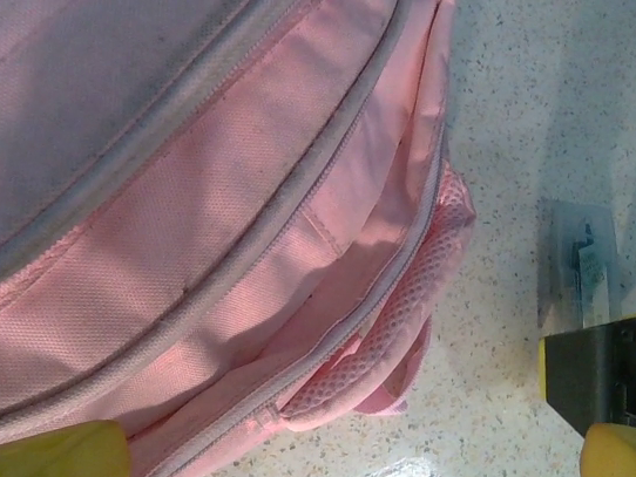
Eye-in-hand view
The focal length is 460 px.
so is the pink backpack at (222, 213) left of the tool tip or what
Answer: Yes.
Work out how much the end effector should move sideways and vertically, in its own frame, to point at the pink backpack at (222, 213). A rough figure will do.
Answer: It's 4 cm to the left and 3 cm up.
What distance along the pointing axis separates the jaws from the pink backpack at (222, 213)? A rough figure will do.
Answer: Still 5 cm.
